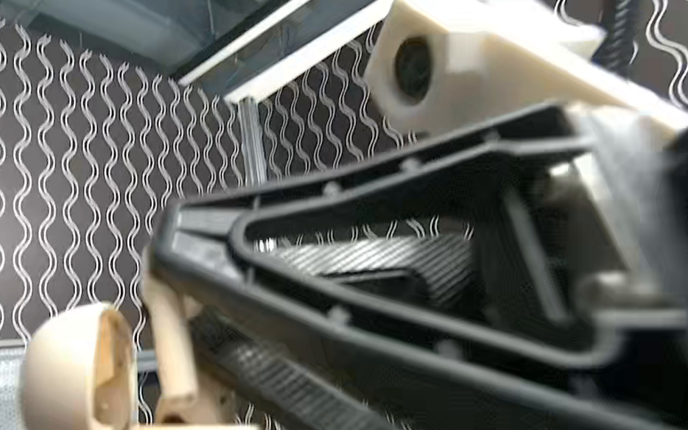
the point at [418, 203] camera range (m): 0.104
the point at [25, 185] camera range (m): 0.675
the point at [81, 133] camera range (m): 0.785
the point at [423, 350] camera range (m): 0.079
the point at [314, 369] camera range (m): 0.080
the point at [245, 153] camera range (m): 1.153
